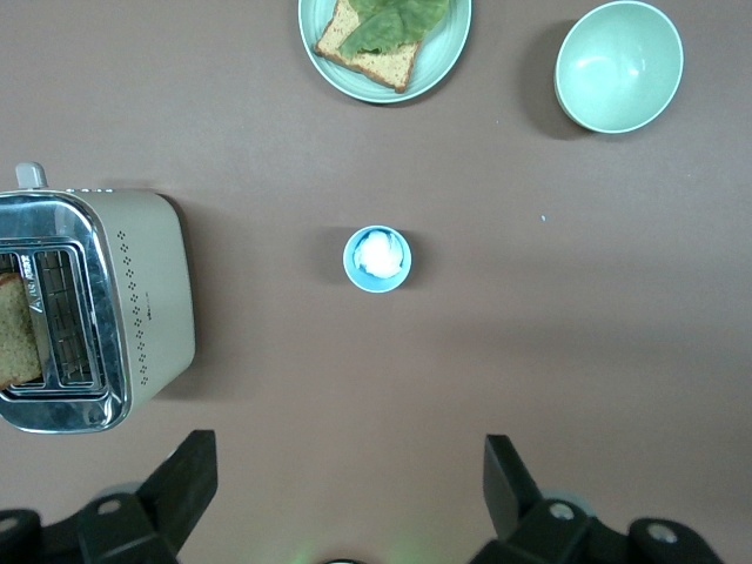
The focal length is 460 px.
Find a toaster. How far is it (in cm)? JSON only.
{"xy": [98, 255], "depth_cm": 43.2}
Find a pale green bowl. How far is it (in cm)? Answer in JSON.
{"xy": [619, 64], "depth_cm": 52.8}
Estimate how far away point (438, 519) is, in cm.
67.0
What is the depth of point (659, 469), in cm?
63.7
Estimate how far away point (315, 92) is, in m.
0.561
